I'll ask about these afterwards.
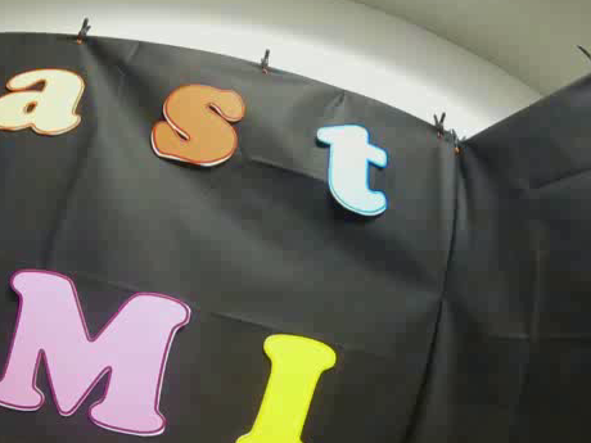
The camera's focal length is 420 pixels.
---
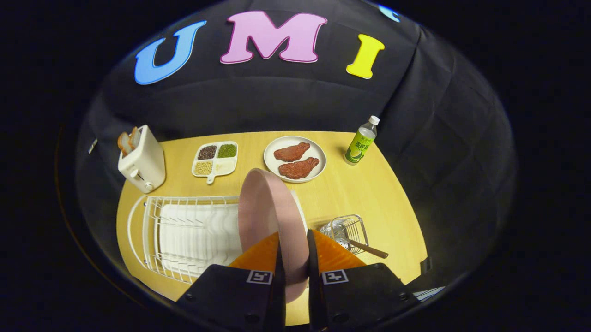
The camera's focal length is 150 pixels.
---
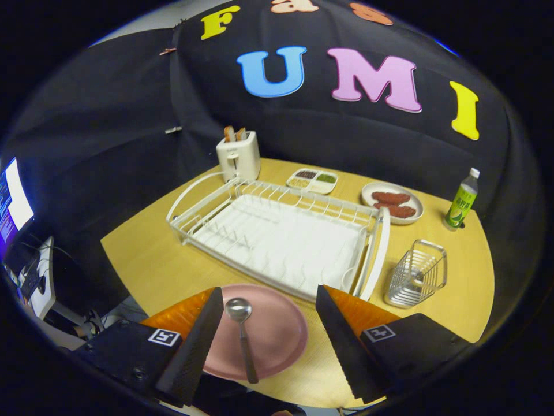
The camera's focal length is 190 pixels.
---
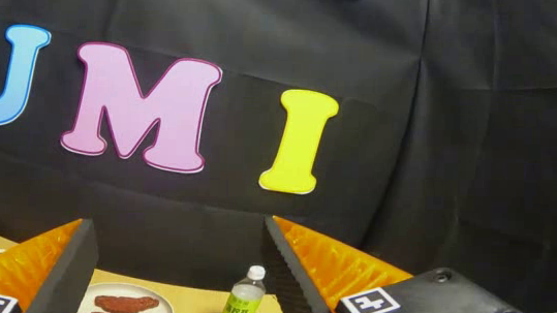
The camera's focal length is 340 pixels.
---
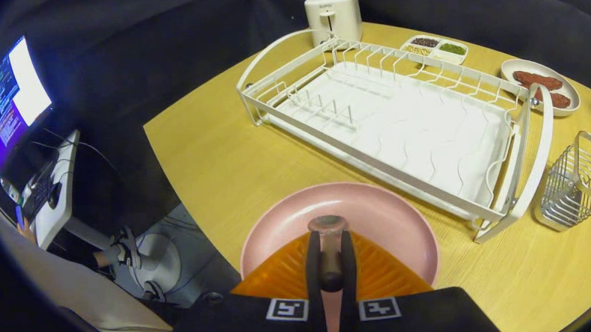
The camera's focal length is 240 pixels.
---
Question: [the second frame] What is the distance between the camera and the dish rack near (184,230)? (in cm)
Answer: around 27.5 cm

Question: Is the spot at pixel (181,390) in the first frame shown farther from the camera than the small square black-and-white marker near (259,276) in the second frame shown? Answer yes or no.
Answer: yes

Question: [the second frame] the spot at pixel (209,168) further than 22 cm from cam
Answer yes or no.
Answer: yes

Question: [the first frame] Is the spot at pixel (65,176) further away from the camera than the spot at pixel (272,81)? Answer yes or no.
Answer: no

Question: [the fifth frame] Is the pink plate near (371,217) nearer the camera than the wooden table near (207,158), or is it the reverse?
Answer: the pink plate

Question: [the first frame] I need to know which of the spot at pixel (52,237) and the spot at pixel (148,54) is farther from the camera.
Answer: the spot at pixel (148,54)

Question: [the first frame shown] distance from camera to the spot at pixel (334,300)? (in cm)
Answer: around 87.5 cm

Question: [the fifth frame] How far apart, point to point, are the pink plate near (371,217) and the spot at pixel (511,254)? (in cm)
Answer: around 17.4 cm

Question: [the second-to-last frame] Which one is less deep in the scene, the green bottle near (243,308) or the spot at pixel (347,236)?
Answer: the green bottle near (243,308)

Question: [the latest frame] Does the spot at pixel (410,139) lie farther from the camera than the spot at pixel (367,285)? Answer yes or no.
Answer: yes

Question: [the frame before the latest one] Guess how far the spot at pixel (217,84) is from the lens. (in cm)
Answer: around 76.4 cm

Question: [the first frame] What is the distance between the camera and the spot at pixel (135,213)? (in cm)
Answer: around 78.4 cm

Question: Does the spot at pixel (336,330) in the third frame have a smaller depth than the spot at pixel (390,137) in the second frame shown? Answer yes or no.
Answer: yes

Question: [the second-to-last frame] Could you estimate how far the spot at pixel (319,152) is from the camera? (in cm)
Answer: around 88.6 cm

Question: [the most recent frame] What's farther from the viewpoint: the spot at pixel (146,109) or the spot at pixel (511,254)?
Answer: the spot at pixel (146,109)

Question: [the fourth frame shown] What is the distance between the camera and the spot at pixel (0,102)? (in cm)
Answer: around 60.7 cm

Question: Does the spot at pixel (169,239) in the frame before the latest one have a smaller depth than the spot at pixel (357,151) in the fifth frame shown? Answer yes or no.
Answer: no

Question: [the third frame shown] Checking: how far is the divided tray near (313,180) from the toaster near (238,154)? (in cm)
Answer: around 25.7 cm

